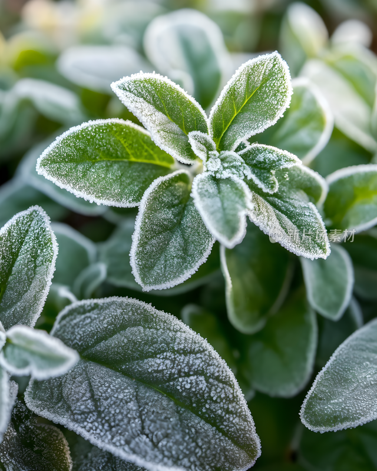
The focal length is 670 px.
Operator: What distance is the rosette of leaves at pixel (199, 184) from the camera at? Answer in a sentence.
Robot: I'd say 0.215 m.
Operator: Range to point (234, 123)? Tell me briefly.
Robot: Maybe 0.228 m.
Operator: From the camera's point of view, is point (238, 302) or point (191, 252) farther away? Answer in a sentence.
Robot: Point (238, 302) is deeper.
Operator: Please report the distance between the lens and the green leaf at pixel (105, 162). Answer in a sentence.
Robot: I'd say 0.228 m.
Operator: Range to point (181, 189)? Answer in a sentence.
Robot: Point (181, 189) sits about 0.233 m away.
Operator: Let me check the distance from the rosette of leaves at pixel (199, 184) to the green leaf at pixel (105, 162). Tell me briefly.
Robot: Estimated: 0.036 m.
